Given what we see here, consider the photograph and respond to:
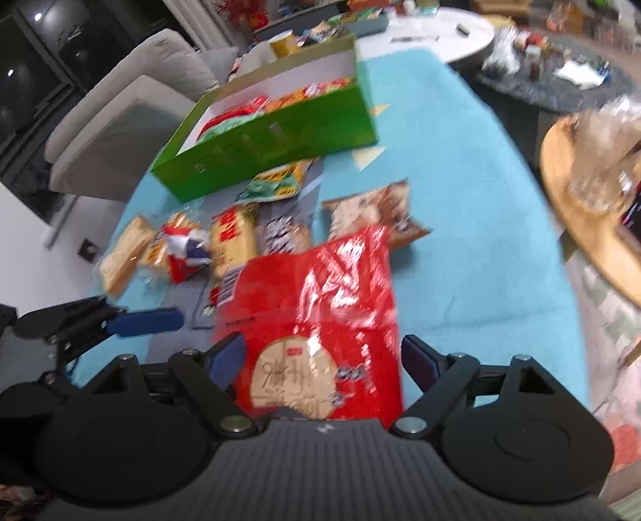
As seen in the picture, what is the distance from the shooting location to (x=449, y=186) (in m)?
0.220

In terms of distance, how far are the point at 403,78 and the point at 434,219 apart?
255 millimetres

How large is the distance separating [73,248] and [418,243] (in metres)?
1.302

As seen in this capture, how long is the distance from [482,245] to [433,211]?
47mm

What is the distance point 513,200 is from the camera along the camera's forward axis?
19.2cm

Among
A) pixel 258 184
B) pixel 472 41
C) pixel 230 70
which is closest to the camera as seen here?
pixel 258 184

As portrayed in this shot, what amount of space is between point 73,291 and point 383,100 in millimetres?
1256

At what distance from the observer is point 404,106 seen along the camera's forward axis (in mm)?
299

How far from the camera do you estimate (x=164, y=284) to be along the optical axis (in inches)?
11.63

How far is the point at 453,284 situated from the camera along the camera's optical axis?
179 mm

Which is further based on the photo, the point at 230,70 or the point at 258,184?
the point at 230,70

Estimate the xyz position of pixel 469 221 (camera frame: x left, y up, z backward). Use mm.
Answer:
(-107, 33, -197)

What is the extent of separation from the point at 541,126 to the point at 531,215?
566mm

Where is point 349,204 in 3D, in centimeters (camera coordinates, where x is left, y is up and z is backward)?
(-1.9, 4.6, -21.6)

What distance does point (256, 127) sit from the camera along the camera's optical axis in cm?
26.9

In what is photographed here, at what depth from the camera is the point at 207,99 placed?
16.71 inches

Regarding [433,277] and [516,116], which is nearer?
[433,277]

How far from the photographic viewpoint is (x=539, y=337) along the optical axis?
0.453ft

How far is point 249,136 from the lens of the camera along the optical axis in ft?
0.911

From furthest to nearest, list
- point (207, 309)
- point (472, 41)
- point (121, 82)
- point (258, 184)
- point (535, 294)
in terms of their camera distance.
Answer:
point (472, 41)
point (121, 82)
point (258, 184)
point (207, 309)
point (535, 294)

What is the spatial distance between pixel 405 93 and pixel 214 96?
313mm

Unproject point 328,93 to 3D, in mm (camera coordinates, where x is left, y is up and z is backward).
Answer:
(-5, 155, -234)
